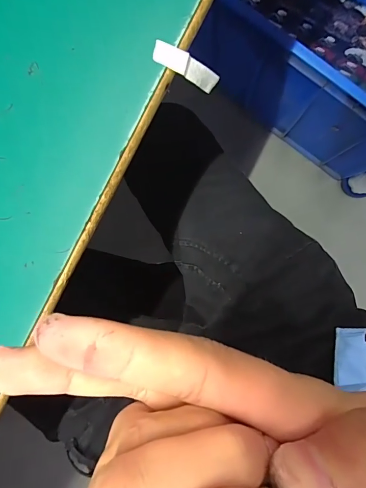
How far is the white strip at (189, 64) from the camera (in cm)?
21.6
